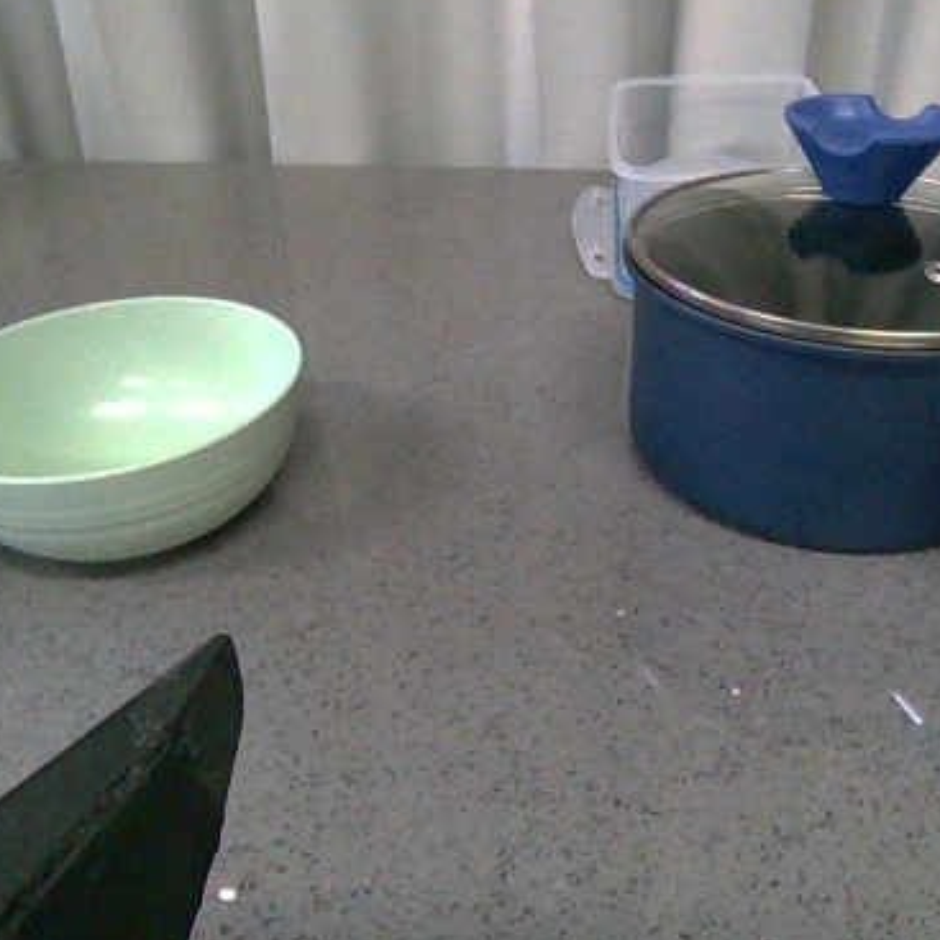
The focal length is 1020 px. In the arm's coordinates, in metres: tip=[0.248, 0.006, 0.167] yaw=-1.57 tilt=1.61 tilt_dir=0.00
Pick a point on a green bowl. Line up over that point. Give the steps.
Green bowl: pixel (108, 426)
Going straight down, the gripper lands: below the image
Offset right in the image ~ -0.197 m
Offset up in the image ~ 0.295 m
Image right, in the arm's axes = (cos(yaw), sin(yaw)) = (cos(-1.57), sin(-1.57)) = (0.001, -1.000)
Image up, in the arm's axes = (-sin(yaw), cos(yaw)) = (1.000, 0.001)
Move = offset right * image right + offset up * image up = -0.197 * (0.001, -1.000) + 0.295 * (1.000, 0.001) = (0.295, 0.197) m
New position = tip + move = (0.248, 0.006) + (0.295, 0.197) = (0.543, 0.203) m
Distance to move = sqrt(0.295**2 + 0.197**2) = 0.355 m
Lined up to begin with (within 0.02 m)? 0.355 >= 0.02, so no
